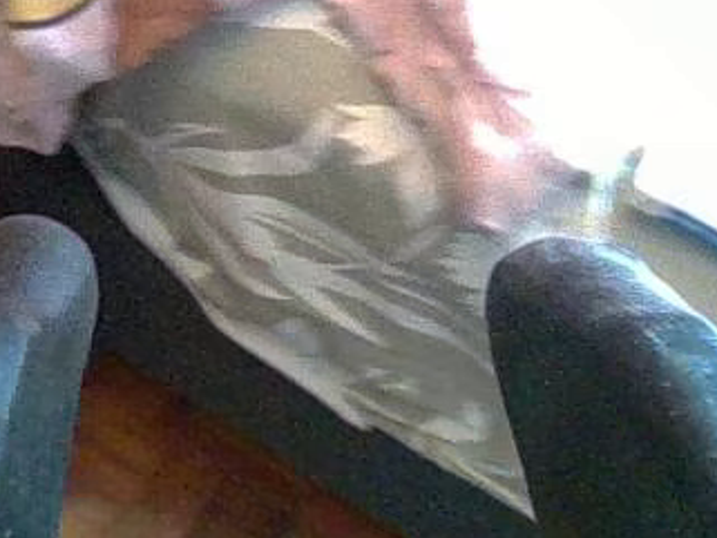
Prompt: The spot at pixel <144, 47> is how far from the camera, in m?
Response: roughly 0.447 m

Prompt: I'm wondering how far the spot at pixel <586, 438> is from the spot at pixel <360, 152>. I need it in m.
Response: roughly 0.393 m

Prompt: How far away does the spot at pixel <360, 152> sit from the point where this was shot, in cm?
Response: roughly 47.0 cm

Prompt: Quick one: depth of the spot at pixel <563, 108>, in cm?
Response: roughly 45.6 cm

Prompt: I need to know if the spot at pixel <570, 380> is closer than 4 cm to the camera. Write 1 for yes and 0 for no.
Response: 0

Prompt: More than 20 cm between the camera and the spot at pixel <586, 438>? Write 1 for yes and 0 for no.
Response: 0

